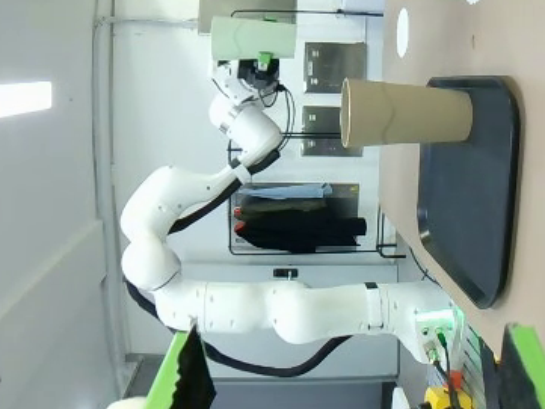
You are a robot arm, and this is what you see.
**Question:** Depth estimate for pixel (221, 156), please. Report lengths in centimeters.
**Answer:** 443.2cm

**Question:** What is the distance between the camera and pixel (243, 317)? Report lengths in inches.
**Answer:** 44.3in

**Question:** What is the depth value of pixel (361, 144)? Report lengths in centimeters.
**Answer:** 65.3cm

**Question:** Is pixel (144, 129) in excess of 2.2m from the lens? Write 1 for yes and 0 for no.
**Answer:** 1

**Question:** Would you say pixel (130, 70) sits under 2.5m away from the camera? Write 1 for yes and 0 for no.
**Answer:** 0

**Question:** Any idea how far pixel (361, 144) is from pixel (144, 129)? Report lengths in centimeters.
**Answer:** 399.9cm

